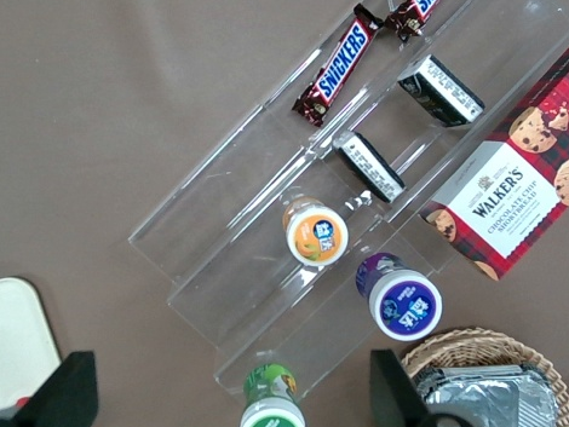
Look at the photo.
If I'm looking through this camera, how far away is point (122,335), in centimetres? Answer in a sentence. Point (122,335) is at a depth of 58.5 cm.
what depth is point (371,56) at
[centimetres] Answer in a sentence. Looking through the camera, point (371,56) is about 55.5 cm away.
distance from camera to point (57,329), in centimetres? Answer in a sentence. The camera is separated from point (57,329) by 57.9 cm.
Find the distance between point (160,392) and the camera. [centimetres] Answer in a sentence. The camera is separated from point (160,392) by 59.9 cm.
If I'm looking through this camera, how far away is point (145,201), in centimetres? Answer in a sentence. Point (145,201) appears at a camera distance of 56.2 cm.
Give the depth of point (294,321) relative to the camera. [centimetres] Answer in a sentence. From where the picture was taken, point (294,321) is about 58.5 cm away.
